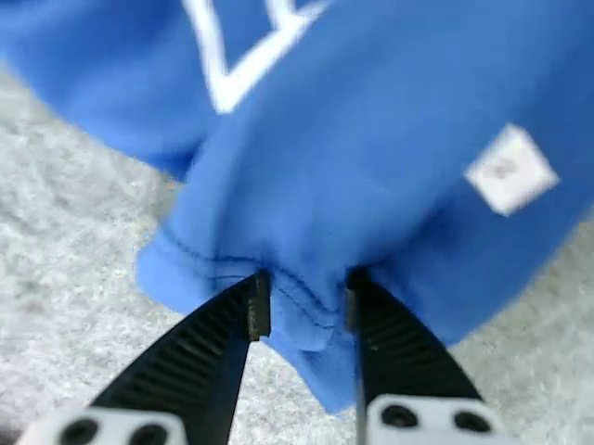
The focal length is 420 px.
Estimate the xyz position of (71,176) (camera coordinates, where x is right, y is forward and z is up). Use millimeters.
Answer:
(-71, 141, 14)

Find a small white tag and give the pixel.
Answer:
(510, 170)

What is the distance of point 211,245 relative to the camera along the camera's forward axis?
13.5 cm

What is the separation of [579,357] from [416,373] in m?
0.135

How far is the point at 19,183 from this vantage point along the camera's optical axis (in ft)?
0.467

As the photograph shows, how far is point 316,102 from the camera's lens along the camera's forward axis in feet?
0.381

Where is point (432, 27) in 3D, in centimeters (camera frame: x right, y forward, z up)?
(3.8, 10.9, 4.9)

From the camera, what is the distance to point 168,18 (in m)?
0.111

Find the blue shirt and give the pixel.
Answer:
[370,158]

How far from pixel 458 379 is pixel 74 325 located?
147 millimetres

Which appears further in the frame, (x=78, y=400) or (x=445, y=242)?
(x=78, y=400)

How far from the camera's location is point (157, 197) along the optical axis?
5.67 inches

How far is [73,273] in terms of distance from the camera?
158 mm

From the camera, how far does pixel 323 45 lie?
0.111 metres

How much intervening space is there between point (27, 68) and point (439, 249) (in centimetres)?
13.0

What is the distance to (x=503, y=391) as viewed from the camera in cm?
18.5

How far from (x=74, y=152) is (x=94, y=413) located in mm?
91

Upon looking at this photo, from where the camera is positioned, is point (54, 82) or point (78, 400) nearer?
point (54, 82)
